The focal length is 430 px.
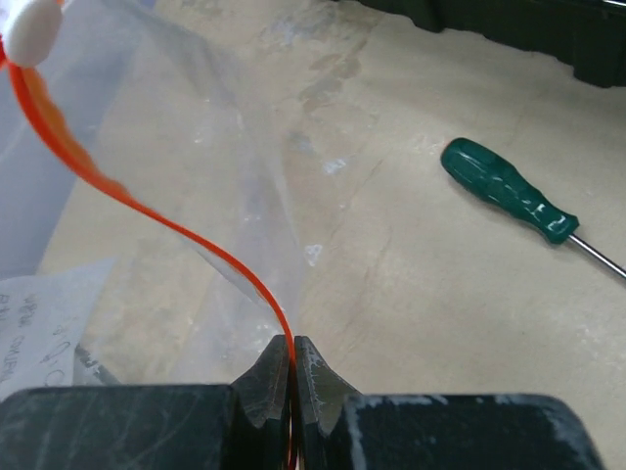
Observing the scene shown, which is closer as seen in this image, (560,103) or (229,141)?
(560,103)

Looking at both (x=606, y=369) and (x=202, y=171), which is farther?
(x=202, y=171)

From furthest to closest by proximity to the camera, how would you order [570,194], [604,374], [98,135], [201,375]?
[98,135] > [201,375] > [570,194] > [604,374]

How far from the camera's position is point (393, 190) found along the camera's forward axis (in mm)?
302

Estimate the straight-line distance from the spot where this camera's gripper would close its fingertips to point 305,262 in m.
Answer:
0.177

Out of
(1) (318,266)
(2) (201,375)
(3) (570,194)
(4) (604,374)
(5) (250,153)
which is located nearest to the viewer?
(4) (604,374)

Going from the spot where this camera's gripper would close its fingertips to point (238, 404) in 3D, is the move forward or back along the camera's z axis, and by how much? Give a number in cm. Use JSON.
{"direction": "back", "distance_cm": 10.9}

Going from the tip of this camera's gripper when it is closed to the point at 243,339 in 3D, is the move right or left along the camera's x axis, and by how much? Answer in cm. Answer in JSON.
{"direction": "left", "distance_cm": 4.8}

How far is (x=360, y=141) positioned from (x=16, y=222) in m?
0.411

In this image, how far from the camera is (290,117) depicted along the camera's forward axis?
1.188 feet

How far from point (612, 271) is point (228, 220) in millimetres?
273

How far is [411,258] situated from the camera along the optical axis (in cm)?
28.5

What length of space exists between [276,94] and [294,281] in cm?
16.9

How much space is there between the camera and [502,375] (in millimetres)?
244

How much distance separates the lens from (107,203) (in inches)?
17.81

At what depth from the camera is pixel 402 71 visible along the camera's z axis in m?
0.322

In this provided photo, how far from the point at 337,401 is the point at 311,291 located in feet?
0.762

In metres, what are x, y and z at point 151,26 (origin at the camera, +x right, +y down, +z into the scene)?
(-0.190, -0.244, 0.491)

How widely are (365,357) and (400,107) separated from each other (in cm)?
18.1

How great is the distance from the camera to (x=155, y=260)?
1.304 ft

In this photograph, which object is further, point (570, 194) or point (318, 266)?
point (318, 266)

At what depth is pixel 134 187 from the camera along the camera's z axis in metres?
0.436

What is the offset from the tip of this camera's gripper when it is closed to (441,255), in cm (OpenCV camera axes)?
(9.0, -2.5, 13.1)

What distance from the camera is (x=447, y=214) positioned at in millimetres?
281

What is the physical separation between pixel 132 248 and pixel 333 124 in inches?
9.18

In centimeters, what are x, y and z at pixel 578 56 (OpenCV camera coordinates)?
(14.6, -9.8, 23.8)

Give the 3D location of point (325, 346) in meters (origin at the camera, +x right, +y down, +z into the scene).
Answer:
(0.008, 0.078, 0.298)
